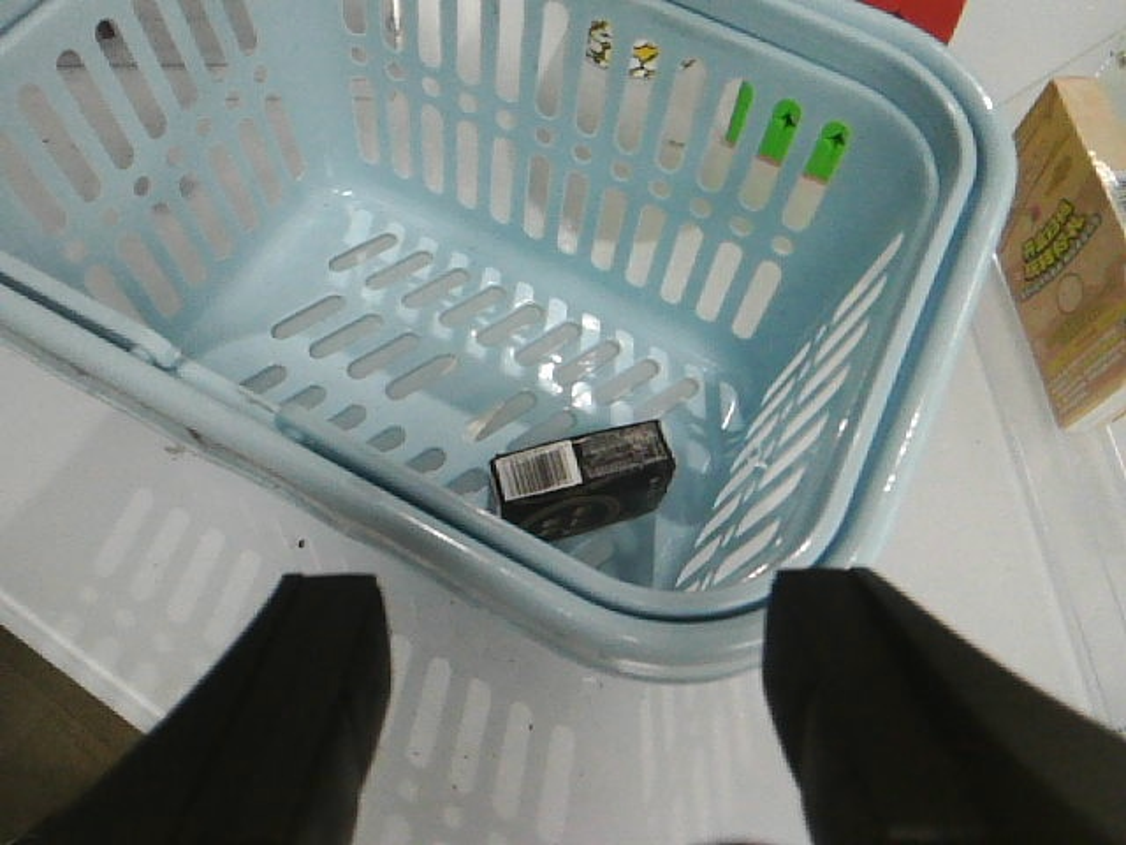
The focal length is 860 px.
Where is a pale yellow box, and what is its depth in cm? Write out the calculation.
Location: (1065, 233)
Edges: (1062, 78), (1062, 425)
Size in pixels = 425 - 78 = 347 px
Physical size ≈ 16.9 cm
Depth = focal length · physical size / size in pixels = 860 · 16.9 / 347 = 41.9 cm
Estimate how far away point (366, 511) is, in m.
0.199
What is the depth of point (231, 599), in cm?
36.9
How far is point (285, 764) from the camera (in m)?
0.078
